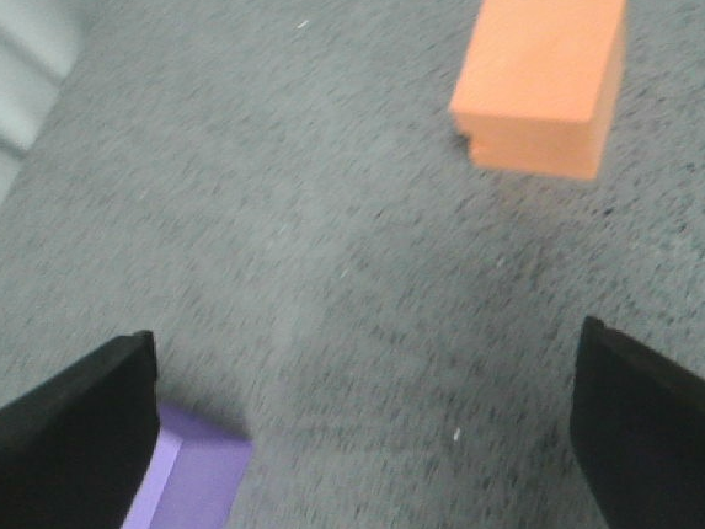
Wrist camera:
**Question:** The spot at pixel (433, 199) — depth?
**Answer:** approximately 321 millimeters

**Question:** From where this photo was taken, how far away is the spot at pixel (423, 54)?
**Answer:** approximately 349 millimeters

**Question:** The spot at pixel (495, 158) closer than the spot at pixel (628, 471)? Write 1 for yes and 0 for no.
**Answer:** 0

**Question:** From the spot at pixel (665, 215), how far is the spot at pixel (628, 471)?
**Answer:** approximately 221 millimeters

